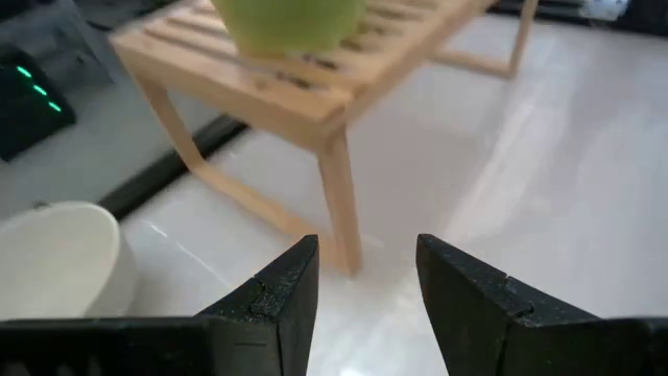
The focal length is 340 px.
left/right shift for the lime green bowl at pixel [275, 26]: left by 4.9 centimetres
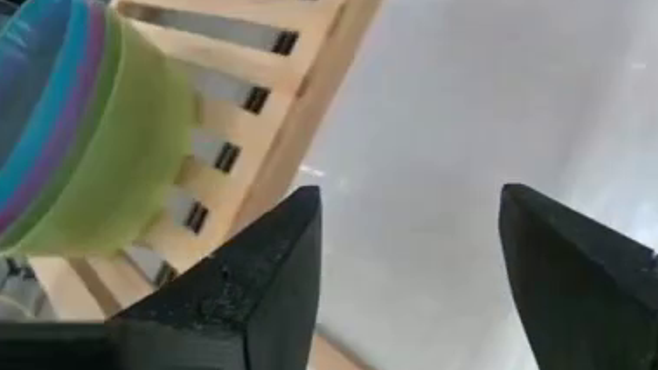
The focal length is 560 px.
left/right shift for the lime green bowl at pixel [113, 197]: left by 11.0 centimetres
